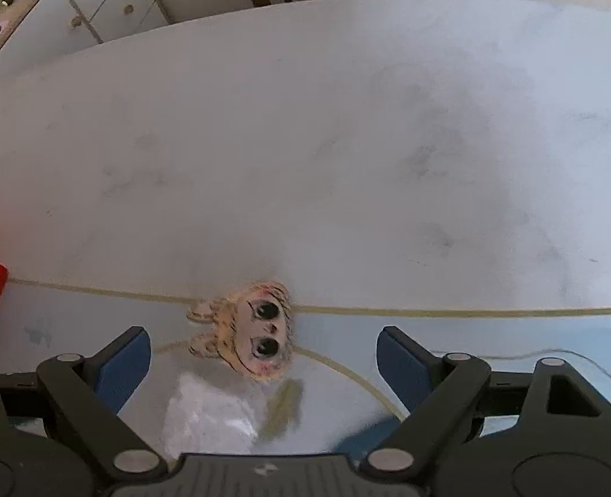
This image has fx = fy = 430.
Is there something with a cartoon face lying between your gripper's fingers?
Yes, there is.
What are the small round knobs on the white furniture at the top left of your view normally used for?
Pulling open drawers or doors.
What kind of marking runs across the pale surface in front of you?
Thin gold-brown lines run across it, some straight and some curved.
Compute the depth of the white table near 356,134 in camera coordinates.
0.279 metres
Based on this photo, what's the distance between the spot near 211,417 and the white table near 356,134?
0.195 metres
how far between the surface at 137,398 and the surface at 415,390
0.186 metres
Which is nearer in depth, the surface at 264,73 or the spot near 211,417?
The spot near 211,417
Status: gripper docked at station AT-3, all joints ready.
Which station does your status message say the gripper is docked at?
Station AT-3.
